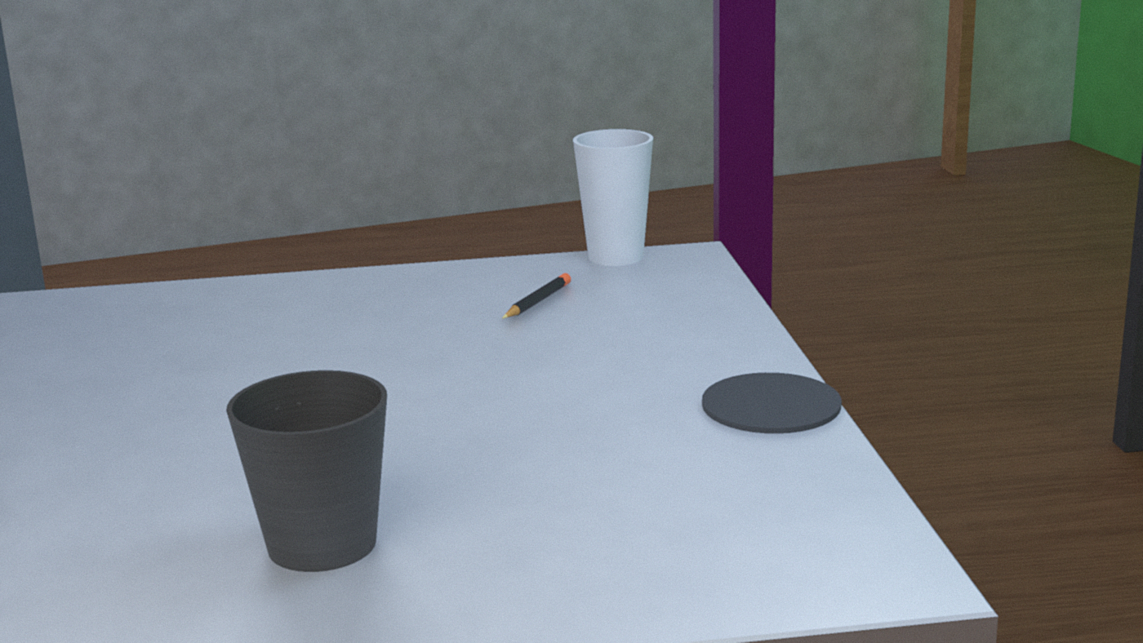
Question: How broad is the cup at pixel (x=315, y=468)? Round it.
Answer: about 7 centimetres

Question: What is the longest measurement of the cup at pixel (x=315, y=468)? Round it.
Answer: about 11 centimetres

Question: What's the 3D distance the cup at pixel (x=315, y=468) to the coaster at pixel (x=771, y=402)? Round it.
Answer: about 34 centimetres

